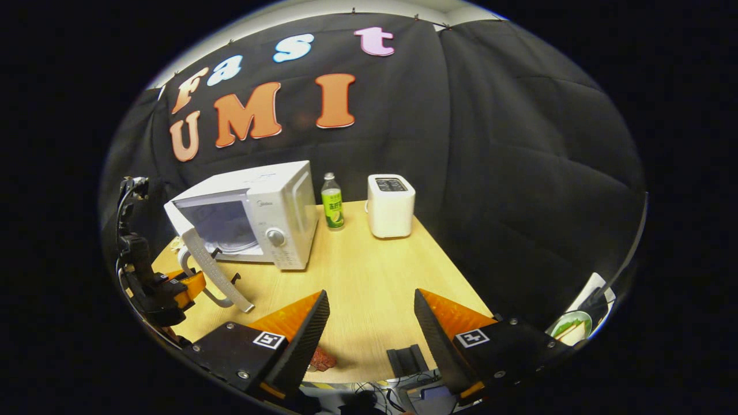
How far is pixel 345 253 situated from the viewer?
500 mm

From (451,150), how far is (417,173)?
0.766 feet

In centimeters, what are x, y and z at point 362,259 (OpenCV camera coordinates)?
(-2.0, 14.3, 47.2)

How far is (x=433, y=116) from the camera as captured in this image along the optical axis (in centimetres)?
74.0

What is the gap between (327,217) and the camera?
23.72 inches

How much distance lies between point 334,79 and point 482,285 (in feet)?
4.179

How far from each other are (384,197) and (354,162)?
38.6cm

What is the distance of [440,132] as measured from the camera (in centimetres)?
78.3

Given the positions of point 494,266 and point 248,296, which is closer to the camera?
point 248,296

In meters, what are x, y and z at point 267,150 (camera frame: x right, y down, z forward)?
(-0.464, -0.318, 0.698)

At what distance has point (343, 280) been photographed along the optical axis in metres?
0.398

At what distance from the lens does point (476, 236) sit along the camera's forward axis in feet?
2.425

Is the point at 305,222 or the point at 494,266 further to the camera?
the point at 494,266

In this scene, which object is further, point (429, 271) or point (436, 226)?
point (436, 226)

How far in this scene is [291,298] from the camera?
33.6 cm

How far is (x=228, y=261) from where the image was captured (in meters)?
0.424

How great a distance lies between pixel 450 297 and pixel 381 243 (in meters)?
0.270
